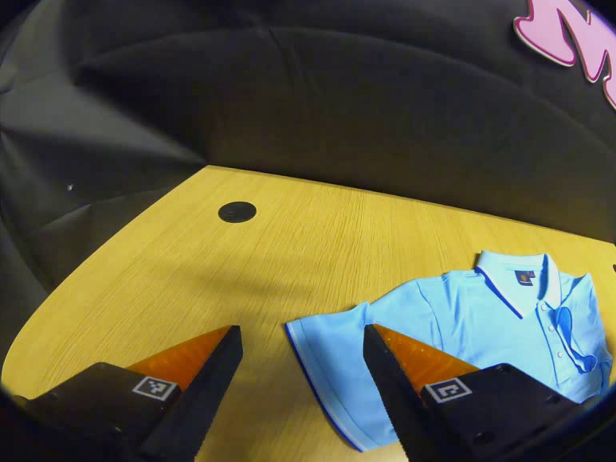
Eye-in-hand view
<question>Need to know the nearer one: the spot at 260,366 or the spot at 372,80.</question>
<answer>The spot at 260,366.</answer>
<question>Find the depth of the spot at 189,136. No need to be exact.</question>
<answer>Approx. 344 mm.</answer>
<question>the spot at 141,61 further than 120 mm from cam</question>
<answer>Yes.</answer>
<question>the camera and the spot at 381,158 more than 690 mm apart?</question>
<answer>No.</answer>
<question>Work out how far the spot at 506,111 is from the camera's viewpoint. No need to be exact.</question>
<answer>Approx. 211 mm.</answer>
<question>Are the camera and the spot at 403,245 separated by more than 700 mm?</question>
<answer>No.</answer>
